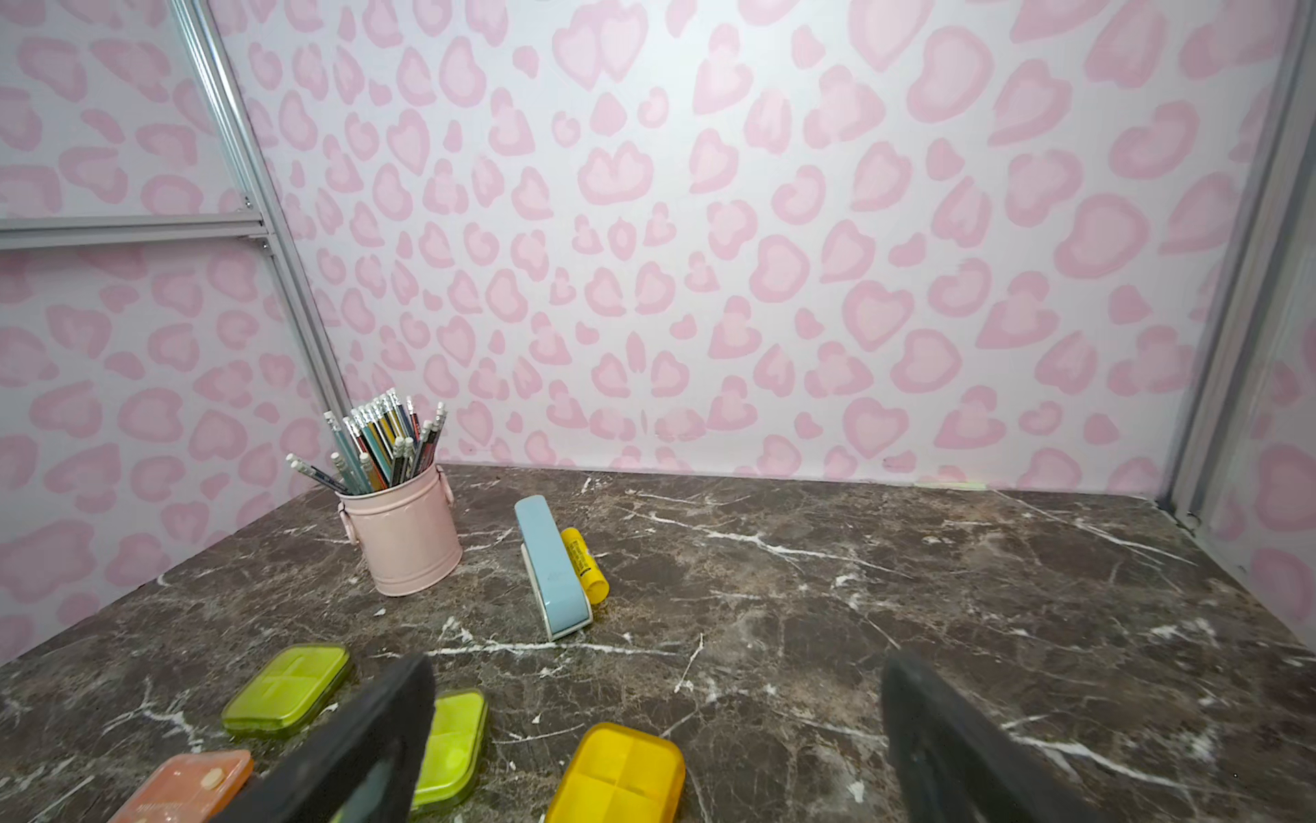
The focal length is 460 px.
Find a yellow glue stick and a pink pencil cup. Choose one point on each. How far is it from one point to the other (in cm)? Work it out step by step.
Yellow glue stick: at (596, 590), depth ≈ 43.7 cm
Pink pencil cup: at (399, 527), depth ≈ 46.5 cm
Difference across the image ≈ 20.8 cm
Depth difference = 46.5 − 43.7 = 2.8 cm
Distance = √(difference across the image² + depth difference²) = √(20.8² + 2.8²) = 21.0 cm
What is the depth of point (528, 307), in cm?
67.7
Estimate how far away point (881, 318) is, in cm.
53.2
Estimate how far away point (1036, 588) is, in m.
0.39
